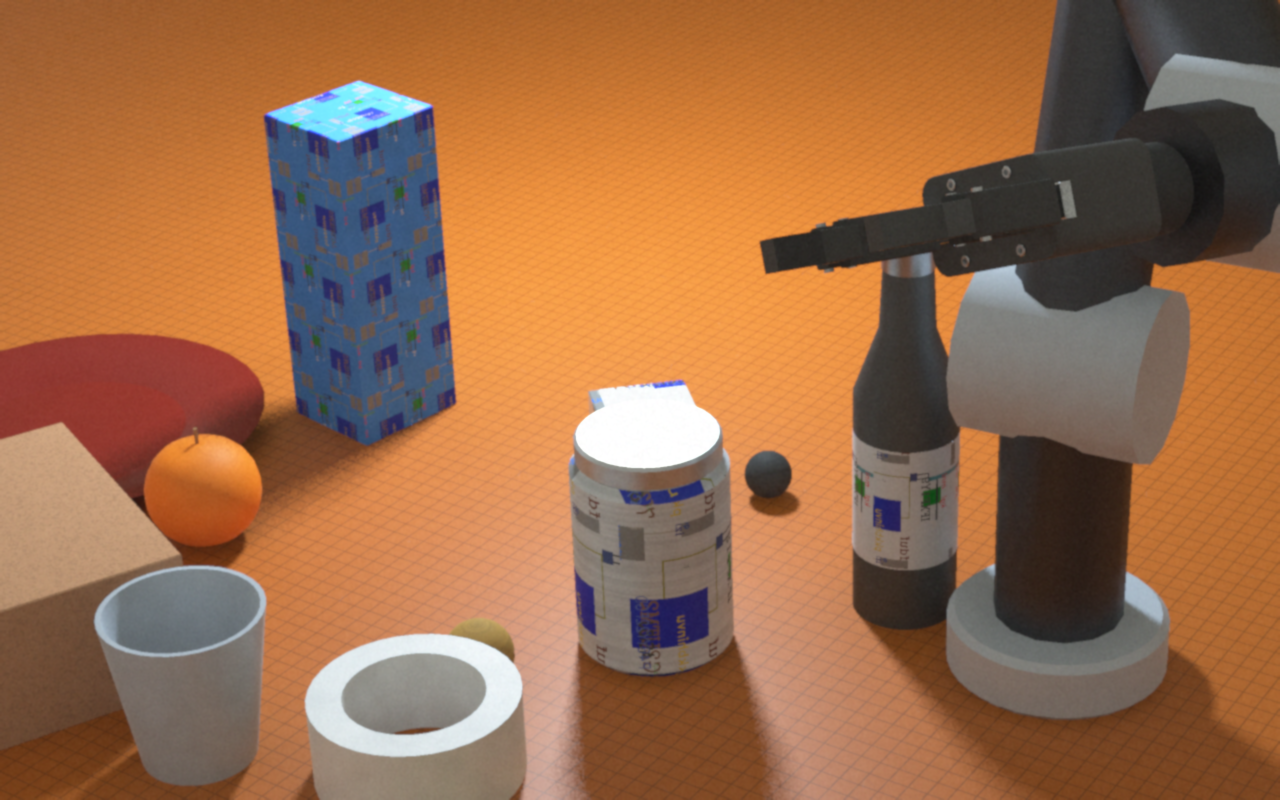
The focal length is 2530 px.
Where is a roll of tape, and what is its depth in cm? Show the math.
Pixel: (412, 700)
Endpoints: (307, 716), (523, 716)
Apparent span = 523 - 307 = 216 px
Actual span ~ 11.1 cm
Depth = focal length * actual span / apparent span = 2530 * 11.1 / 216 = 130.0 cm
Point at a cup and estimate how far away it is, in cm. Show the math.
Pixel: (194, 691)
Endpoints: (165, 569), (236, 772)
Apparent span = sqrt((236 - 165)**2 + (772 - 569)**2) = 215 px
Actual span ~ 11.5 cm
Depth = focal length * actual span / apparent span = 2530 * 11.5 / 215 = 135.3 cm
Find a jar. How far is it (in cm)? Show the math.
Pixel: (652, 537)
Endpoints: (646, 400), (658, 676)
Apparent span = sqrt((658 - 646)**2 + (676 - 400)**2) = 276 px
Actual span ~ 15.3 cm
Depth = focal length * actual span / apparent span = 2530 * 15.3 / 276 = 140.2 cm
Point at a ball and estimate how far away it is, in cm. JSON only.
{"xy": [768, 474], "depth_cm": 156.4}
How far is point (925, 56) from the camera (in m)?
2.285
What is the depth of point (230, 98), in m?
2.255
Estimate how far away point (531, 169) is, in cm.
208.0
